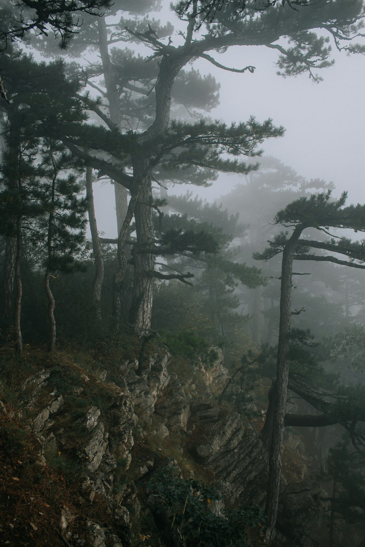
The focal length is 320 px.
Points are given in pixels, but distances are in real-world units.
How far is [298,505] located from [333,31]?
17006mm

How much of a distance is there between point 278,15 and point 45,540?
54.4 feet

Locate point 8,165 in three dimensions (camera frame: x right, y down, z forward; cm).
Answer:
(-384, -240, 716)

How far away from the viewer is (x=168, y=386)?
10234mm

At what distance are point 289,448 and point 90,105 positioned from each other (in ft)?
55.0

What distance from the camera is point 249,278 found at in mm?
14133

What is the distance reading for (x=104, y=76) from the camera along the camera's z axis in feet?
64.7

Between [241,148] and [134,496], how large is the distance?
11170 millimetres

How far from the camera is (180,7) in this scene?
7902 mm

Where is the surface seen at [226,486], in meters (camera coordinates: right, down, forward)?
(1.17, 5.72, 8.67)

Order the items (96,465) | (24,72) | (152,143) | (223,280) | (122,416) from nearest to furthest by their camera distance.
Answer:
(96,465)
(122,416)
(24,72)
(152,143)
(223,280)

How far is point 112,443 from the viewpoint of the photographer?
6316 millimetres

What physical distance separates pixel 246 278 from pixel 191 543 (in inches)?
424

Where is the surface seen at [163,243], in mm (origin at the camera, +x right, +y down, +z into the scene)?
(-732, -1187, 12594)

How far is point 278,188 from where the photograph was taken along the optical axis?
43.6 meters

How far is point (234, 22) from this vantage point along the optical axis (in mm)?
12742

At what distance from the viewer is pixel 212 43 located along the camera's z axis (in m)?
13.4

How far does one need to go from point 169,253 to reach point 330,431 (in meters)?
14.8

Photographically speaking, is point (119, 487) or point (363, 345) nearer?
point (119, 487)

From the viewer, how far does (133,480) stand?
21.2ft

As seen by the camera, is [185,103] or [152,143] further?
[185,103]

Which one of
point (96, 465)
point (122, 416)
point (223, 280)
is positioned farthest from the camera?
point (223, 280)

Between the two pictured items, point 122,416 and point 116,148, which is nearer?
point 122,416
